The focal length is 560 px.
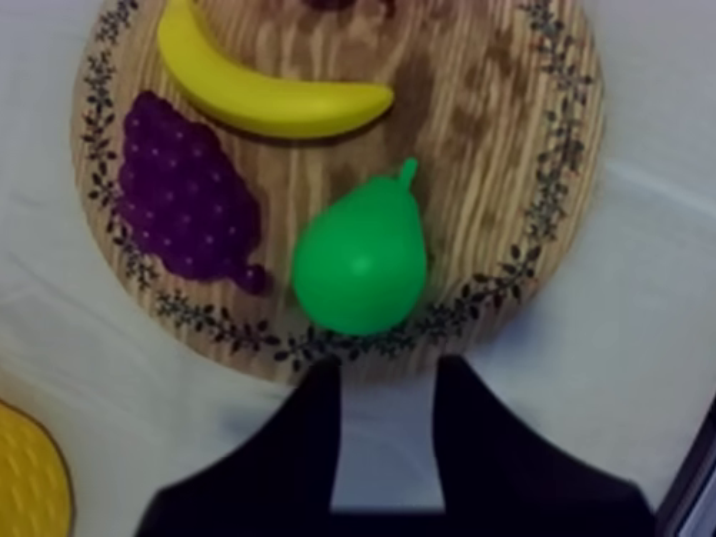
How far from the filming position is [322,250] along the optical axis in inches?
10.80

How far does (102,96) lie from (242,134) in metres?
0.103

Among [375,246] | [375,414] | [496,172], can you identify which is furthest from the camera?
[375,414]

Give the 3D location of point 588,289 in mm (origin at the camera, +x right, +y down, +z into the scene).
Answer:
(136, 12, 309)

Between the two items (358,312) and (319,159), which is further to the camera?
(319,159)

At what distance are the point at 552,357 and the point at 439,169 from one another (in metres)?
0.132

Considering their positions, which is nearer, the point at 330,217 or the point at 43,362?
the point at 330,217

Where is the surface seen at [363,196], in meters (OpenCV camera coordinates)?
(0.003, -0.037, 0.285)

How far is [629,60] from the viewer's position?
0.949 ft

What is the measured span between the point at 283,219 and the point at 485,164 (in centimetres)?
12.3

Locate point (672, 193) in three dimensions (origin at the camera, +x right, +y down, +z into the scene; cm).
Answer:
(19.0, -4.6, 29.4)

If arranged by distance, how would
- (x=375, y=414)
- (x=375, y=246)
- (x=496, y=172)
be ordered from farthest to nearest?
(x=375, y=414) → (x=496, y=172) → (x=375, y=246)

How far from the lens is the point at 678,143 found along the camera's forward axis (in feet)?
0.950

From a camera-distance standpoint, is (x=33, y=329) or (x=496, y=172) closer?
(x=496, y=172)

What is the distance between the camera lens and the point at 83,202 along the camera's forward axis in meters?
0.333

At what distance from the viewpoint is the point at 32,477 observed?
318mm

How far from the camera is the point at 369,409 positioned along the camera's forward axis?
0.337 m

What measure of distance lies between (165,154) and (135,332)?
132mm

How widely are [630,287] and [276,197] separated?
8.70 inches

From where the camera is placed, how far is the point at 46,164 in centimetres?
34.6

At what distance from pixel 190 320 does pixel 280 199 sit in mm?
94

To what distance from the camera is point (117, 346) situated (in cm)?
35.3

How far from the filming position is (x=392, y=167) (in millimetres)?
318
